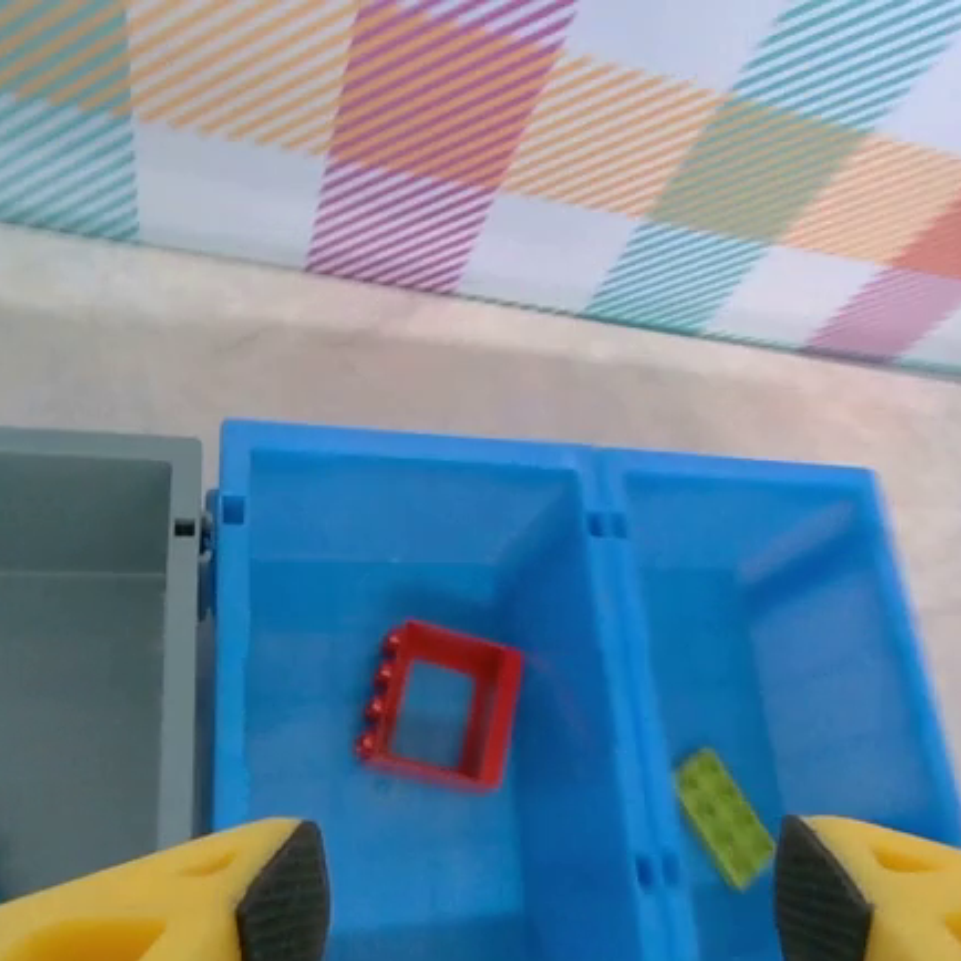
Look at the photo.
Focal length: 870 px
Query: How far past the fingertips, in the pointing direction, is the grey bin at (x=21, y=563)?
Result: ~254 mm
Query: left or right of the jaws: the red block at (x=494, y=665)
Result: left
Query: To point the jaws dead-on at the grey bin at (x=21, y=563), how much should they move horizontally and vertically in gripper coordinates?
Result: 220 mm to the left / 98 mm down
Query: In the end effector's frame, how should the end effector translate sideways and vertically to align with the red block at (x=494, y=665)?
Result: 23 mm to the left / 163 mm down
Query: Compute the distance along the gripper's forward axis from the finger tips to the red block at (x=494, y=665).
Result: ~274 mm
